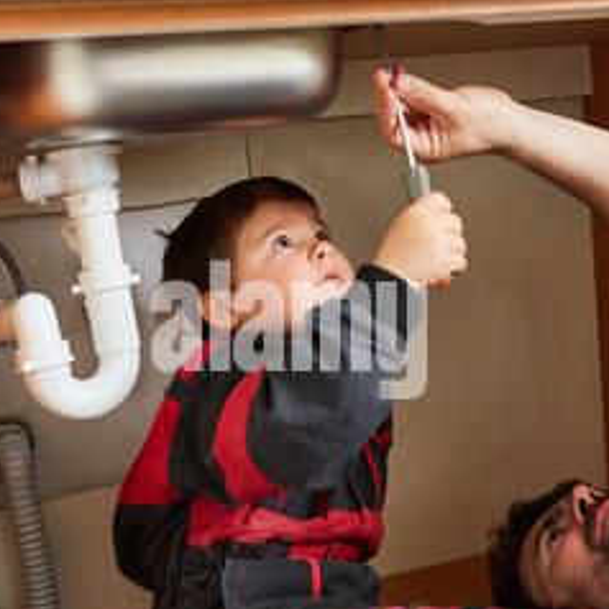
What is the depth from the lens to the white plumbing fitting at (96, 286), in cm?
103.0
